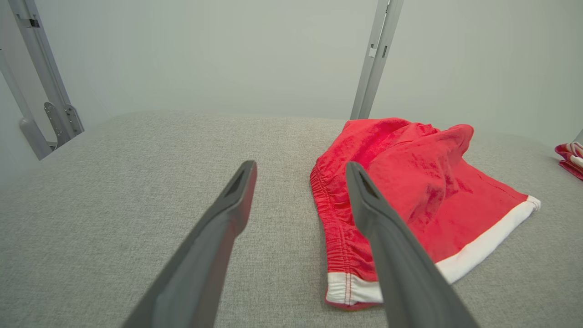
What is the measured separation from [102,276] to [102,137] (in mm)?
265

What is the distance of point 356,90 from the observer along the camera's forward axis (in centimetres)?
75.9

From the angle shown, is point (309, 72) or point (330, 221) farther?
point (309, 72)

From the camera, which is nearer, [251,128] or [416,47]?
[251,128]

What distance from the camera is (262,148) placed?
336mm

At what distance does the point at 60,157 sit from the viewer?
0.299 metres

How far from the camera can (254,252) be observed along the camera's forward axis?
0.200 m

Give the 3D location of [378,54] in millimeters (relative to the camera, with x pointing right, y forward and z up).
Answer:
(274, 703, 329)

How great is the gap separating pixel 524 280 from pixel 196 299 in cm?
30.2

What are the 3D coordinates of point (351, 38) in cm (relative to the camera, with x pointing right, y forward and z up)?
(17.8, 66.9, 36.3)

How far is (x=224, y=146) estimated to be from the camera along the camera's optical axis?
0.335 m

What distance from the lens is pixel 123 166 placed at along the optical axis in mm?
280

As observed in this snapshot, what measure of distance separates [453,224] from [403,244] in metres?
0.238

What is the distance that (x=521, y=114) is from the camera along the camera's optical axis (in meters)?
0.836

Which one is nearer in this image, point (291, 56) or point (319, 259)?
point (319, 259)

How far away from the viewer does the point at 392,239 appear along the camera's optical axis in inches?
2.64

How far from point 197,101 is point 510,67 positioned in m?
1.087
